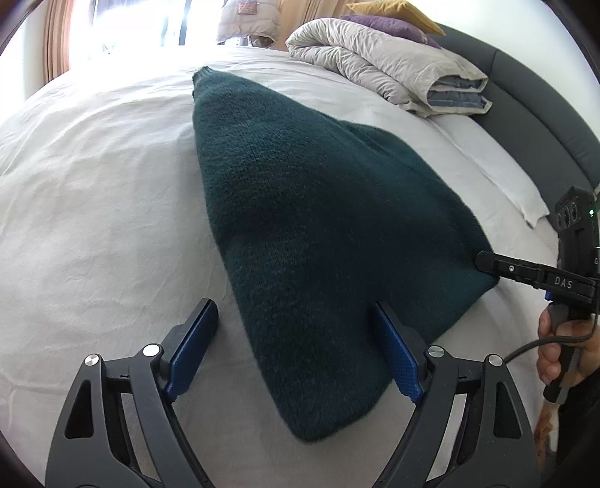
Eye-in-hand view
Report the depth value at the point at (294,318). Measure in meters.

0.099 meters

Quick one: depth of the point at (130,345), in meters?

0.088 meters

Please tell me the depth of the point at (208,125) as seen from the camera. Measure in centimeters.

14.0 centimeters

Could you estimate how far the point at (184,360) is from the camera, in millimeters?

72 millimeters

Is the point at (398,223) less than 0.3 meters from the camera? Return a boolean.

true

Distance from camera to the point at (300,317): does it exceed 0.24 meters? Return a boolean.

false

